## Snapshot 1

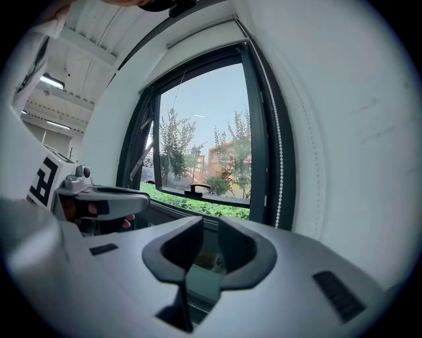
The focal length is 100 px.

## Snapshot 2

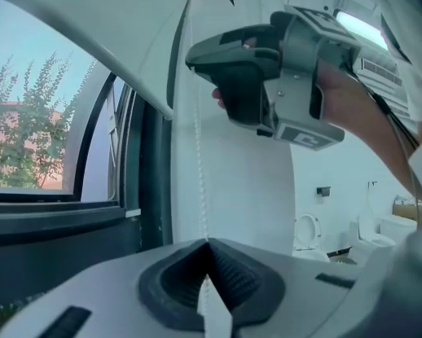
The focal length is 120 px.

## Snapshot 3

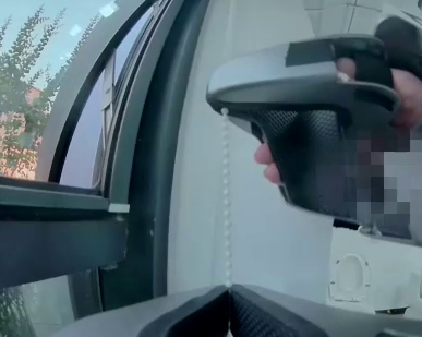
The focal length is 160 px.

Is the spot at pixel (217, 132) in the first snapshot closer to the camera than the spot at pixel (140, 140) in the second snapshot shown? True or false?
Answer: false
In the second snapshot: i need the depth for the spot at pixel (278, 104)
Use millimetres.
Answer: 91
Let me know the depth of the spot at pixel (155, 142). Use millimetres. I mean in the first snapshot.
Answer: 657
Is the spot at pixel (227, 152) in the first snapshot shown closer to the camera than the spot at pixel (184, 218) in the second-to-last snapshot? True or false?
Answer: false
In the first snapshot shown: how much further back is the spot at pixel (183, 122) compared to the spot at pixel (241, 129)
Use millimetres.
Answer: 139
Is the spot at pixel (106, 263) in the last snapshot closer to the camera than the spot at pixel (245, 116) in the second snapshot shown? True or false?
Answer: false
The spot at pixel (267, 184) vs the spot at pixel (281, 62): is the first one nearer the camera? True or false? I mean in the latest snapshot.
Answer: false
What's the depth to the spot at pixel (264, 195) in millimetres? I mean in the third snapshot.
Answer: 202
